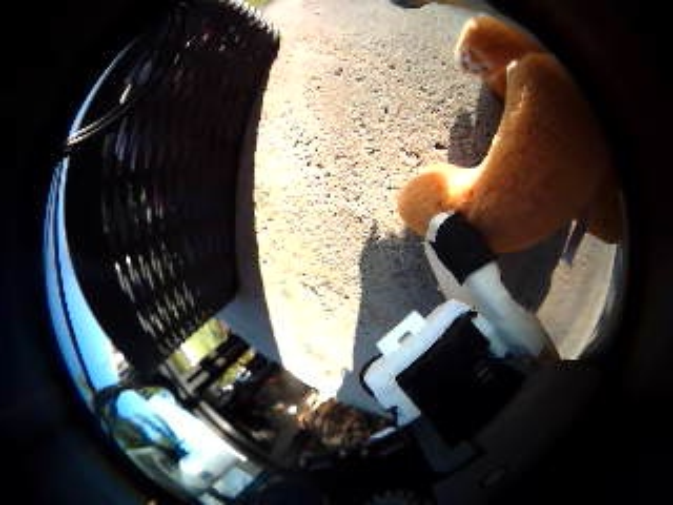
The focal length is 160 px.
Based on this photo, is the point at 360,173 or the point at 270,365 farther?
the point at 270,365

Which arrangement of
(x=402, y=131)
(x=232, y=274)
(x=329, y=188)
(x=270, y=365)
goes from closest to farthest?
(x=402, y=131) → (x=329, y=188) → (x=232, y=274) → (x=270, y=365)

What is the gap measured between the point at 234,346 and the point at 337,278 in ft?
1.24

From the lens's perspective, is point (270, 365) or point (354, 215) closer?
point (354, 215)

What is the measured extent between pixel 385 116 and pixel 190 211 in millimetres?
139

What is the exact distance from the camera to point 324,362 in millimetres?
164

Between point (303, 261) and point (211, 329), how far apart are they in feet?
10.09

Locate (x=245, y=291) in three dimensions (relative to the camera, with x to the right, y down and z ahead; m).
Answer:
(-0.108, 0.052, 0.174)

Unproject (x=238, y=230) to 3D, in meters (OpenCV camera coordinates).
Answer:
(-0.092, -0.017, 0.138)

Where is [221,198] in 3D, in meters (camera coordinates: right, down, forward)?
(-0.092, -0.041, 0.111)

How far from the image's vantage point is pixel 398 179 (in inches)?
3.05

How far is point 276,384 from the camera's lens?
1.136 ft

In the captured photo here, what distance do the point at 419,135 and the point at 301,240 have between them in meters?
0.10

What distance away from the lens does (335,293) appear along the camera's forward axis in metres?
0.12

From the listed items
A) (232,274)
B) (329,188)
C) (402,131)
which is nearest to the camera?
(402,131)

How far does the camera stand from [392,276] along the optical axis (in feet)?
0.32

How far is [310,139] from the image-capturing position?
88 mm

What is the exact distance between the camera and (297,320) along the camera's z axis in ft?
0.49

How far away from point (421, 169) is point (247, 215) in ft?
0.44

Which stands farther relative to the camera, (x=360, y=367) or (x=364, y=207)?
(x=360, y=367)

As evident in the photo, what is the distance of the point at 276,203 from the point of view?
0.11m

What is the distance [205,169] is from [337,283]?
0.417 feet

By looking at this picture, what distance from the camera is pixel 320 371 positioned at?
17.8 centimetres
